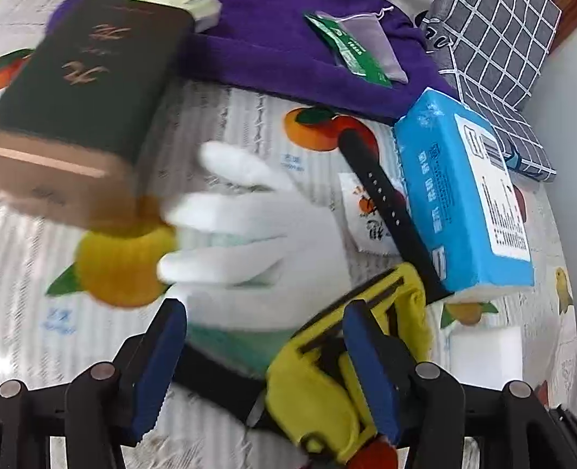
Along the viewing direction, how far away is the surface at <256, 288>? A rough figure will do.

161 mm

How far off is the surface at <87, 10> from whoever took this picture? A rough figure will do.

127 mm

I'd like the distance from the camera to the surface at <56, 412>. A rough figure will do.

59 mm

Give me the range from the camera to the surface at <230, 151>. A rough figure will do.

187 mm

Which object lies further away from the lens, the surface at <393, 65> or the surface at <204, 437>?

the surface at <393, 65>

